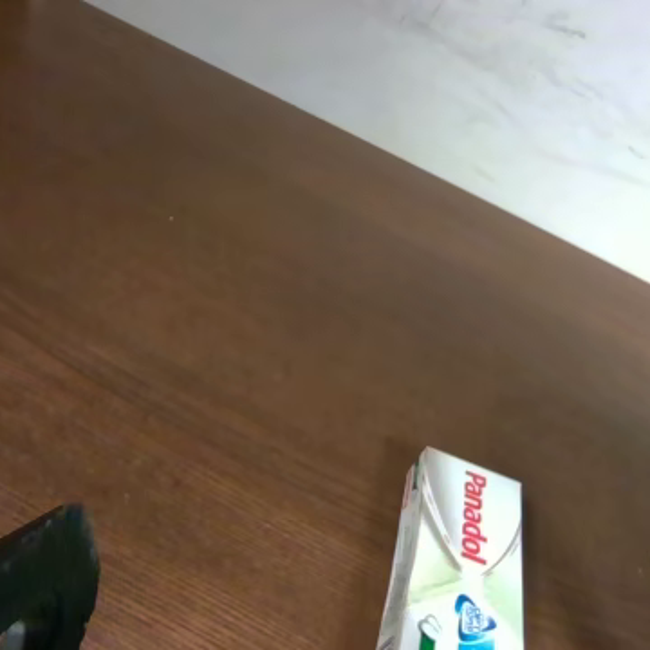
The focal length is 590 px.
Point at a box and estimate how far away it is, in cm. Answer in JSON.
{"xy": [452, 611], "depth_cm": 22.2}
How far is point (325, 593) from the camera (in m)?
0.24
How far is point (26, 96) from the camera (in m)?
0.44
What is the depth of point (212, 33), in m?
0.60
